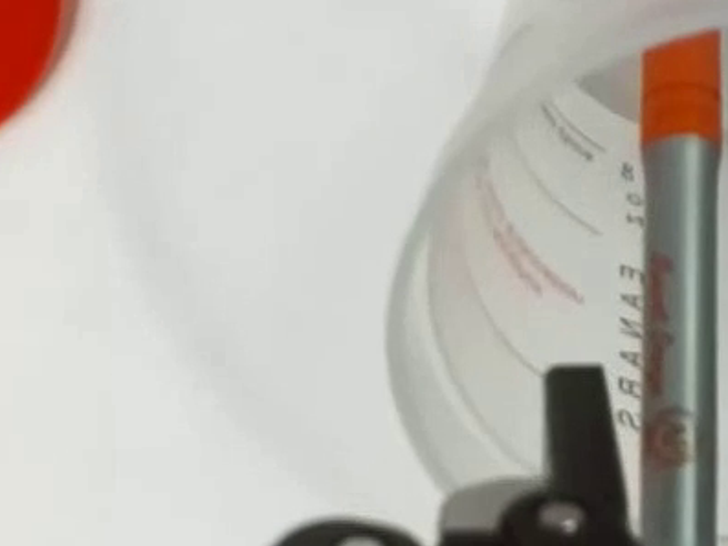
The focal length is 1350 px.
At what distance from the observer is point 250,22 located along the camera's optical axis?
0.256m

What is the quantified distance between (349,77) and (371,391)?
80 mm

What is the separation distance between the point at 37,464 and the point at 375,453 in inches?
3.26

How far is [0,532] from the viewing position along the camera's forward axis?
1.152 feet

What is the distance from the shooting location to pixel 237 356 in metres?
0.306

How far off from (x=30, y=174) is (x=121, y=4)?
46 mm

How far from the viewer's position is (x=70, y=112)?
27.3 cm

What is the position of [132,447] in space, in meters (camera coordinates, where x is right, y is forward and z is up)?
(-0.054, 0.327, -0.042)

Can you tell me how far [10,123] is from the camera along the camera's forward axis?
276 mm

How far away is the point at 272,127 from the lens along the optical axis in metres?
0.269

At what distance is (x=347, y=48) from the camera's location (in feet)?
0.840

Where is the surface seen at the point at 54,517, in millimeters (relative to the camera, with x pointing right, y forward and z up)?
(-77, 345, -61)

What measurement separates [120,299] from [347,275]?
0.051 metres

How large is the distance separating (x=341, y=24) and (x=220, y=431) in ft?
0.365

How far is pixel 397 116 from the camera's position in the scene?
0.863 feet

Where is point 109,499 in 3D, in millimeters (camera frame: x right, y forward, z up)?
(-62, 339, -56)

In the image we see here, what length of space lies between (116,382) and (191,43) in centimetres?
9.1

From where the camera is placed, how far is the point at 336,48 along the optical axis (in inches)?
10.09
